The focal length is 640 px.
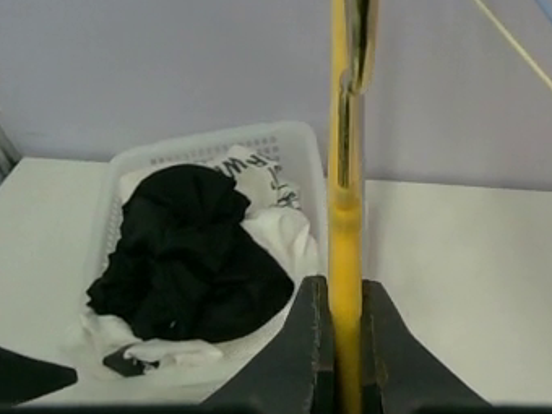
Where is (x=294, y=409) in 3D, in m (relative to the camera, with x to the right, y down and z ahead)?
(0.002, 0.024, 0.075)

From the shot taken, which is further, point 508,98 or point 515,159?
point 515,159

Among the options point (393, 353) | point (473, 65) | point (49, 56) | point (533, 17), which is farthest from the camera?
point (49, 56)

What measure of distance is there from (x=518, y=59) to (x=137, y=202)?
1.435 ft

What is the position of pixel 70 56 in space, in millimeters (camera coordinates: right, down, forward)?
(-265, -197, 867)

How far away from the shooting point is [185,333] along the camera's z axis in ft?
1.942

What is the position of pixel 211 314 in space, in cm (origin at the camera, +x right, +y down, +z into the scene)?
(-5.8, 9.9, 60.0)

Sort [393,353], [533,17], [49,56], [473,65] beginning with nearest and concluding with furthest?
[393,353], [533,17], [473,65], [49,56]

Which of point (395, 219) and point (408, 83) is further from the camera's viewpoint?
point (395, 219)

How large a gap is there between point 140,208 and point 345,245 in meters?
0.558

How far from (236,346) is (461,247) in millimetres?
314

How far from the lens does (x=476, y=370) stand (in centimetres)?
64.3

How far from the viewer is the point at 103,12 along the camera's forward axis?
79.8 centimetres

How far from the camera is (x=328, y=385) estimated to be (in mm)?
86

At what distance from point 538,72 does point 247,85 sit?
1.162 ft

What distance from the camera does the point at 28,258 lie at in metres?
0.886

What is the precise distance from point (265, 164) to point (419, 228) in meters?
0.211

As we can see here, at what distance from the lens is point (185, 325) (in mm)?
586

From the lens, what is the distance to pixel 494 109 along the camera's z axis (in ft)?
2.404

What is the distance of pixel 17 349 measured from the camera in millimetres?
783

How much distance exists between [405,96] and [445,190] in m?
0.150

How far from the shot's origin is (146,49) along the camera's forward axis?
82.1 centimetres
